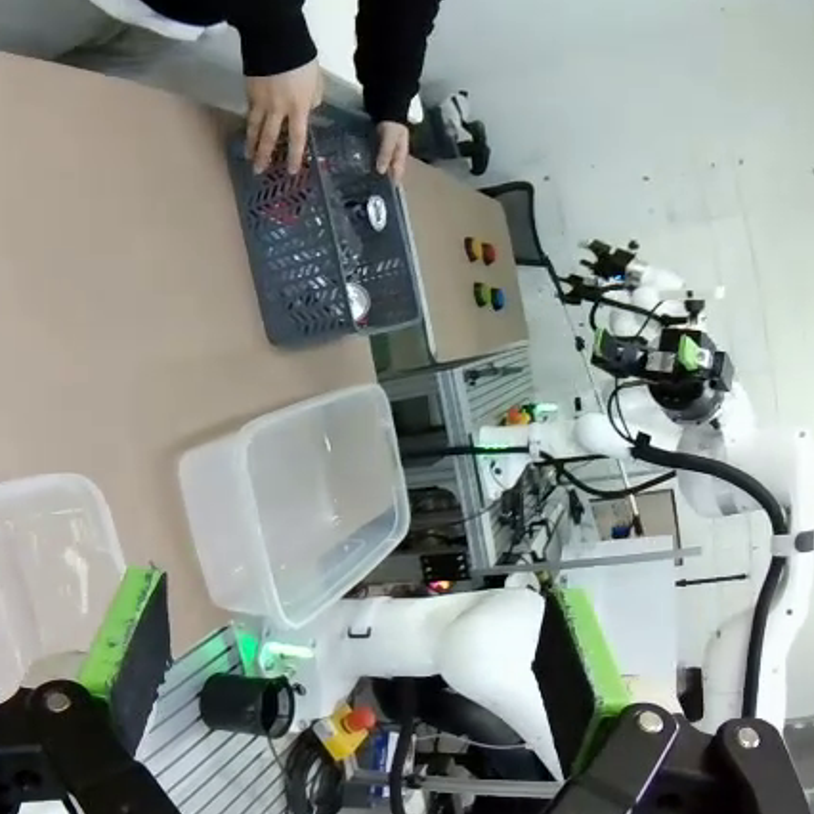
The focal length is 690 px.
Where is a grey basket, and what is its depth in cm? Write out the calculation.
Location: (316, 249)
Edges: (307, 146), (346, 333)
Apparent size = √((346 − 307)² + (333 − 146)²) = 191 px
Physical size ≈ 22.4 cm
Depth = focal length × physical size ÷ apparent size = 690 × 22.4 ÷ 191 = 80.9 cm
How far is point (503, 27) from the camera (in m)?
3.05
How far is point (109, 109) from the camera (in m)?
0.66
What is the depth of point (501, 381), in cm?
250.3
